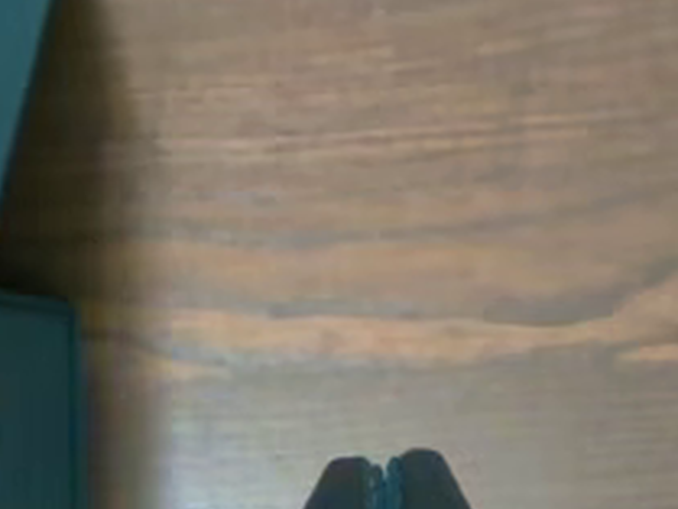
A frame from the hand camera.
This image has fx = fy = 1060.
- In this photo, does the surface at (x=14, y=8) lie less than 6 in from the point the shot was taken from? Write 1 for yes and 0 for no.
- 0
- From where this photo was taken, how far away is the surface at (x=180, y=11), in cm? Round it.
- About 41 cm.
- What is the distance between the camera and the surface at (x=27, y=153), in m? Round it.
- About 0.41 m.
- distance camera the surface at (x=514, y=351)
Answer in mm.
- About 375 mm.
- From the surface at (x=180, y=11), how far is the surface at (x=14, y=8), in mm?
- About 63 mm.
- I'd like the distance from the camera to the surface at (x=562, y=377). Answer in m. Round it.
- About 0.37 m.
